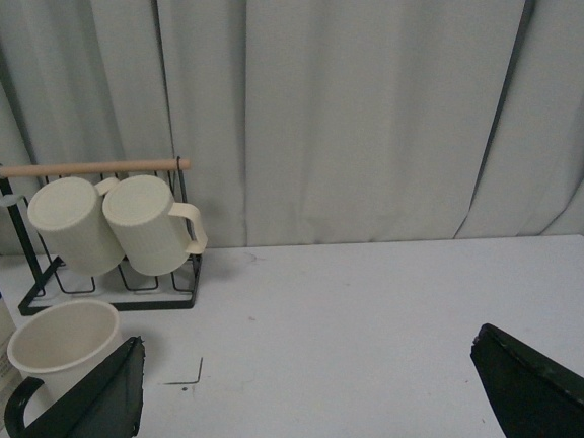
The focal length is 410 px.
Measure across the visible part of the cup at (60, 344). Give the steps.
Real size ≈ 9.1 cm
Endpoints: (23, 376), (107, 304)
Apparent size = sqrt((107 - 23)^2 + (376 - 304)^2) = 111 px
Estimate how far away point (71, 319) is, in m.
0.396
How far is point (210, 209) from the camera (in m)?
0.599
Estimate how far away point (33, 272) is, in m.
0.539
